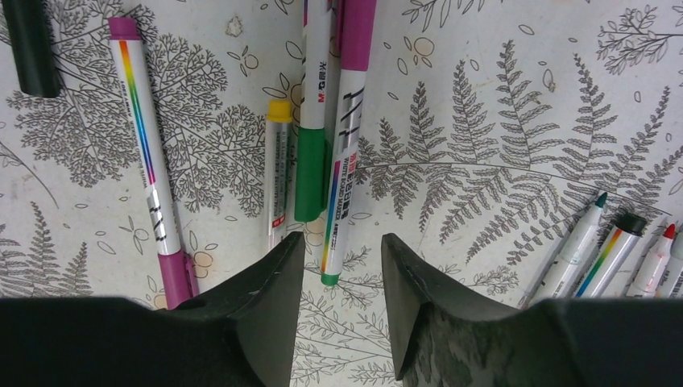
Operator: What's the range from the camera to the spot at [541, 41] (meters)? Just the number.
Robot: 0.137
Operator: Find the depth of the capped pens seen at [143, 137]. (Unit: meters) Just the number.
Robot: 0.140
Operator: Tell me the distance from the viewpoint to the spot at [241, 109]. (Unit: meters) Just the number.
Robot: 0.146
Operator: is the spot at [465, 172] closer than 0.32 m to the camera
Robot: yes
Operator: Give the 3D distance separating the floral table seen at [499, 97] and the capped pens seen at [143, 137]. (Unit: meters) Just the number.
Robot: 0.147
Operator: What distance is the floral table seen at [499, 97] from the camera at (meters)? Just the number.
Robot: 0.145
